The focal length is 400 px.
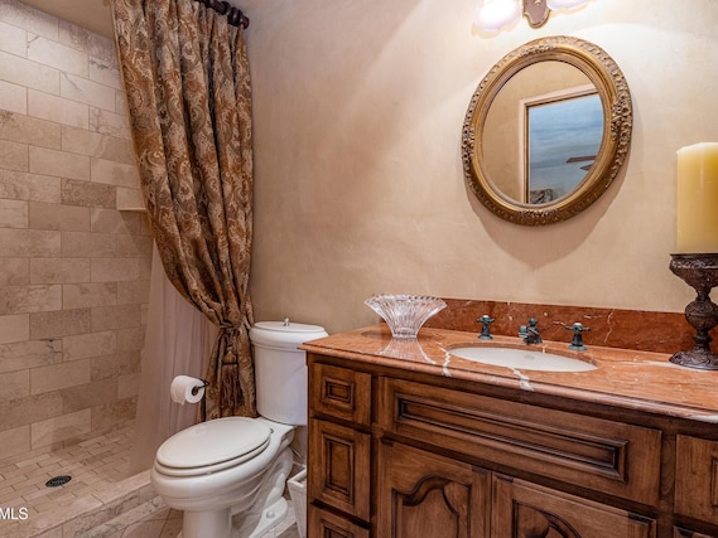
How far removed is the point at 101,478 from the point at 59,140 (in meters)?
1.98

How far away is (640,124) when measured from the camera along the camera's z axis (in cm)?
126

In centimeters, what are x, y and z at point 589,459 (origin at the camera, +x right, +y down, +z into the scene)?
(49, 40, 87)

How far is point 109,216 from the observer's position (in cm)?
262

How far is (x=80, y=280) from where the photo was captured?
2.48m

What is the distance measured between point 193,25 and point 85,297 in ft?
5.84

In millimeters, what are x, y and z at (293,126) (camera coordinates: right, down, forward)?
(-337, -727, 2026)

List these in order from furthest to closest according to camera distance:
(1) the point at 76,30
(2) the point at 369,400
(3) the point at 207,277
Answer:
1. (1) the point at 76,30
2. (3) the point at 207,277
3. (2) the point at 369,400

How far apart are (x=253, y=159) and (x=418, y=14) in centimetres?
108

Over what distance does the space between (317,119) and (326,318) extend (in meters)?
0.97

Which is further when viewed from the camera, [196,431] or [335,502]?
[196,431]

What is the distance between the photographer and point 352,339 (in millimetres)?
1370

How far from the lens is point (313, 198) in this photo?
1.96m

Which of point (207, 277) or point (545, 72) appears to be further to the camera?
point (207, 277)

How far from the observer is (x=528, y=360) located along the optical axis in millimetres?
1297

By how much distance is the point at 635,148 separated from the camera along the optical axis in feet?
4.15

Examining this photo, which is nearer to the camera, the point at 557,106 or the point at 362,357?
the point at 362,357

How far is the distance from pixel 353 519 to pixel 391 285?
2.90ft

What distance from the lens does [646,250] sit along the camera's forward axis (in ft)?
4.13

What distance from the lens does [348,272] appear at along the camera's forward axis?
6.11ft

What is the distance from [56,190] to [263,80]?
1.45 m

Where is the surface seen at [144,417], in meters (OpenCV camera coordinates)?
(-1.10, 0.76, 2.00)

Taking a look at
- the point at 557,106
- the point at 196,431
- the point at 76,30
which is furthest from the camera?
the point at 76,30
